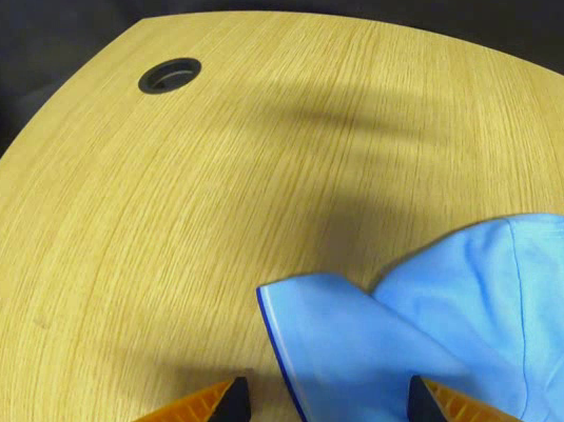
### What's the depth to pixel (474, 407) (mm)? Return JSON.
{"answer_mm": 91}

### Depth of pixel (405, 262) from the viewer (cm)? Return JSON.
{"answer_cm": 16.3}

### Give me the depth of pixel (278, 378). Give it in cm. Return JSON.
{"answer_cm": 14.4}

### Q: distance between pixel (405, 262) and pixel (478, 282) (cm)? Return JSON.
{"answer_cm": 4.4}

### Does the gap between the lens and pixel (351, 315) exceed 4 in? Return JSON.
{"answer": true}

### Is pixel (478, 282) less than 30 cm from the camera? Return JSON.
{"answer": true}

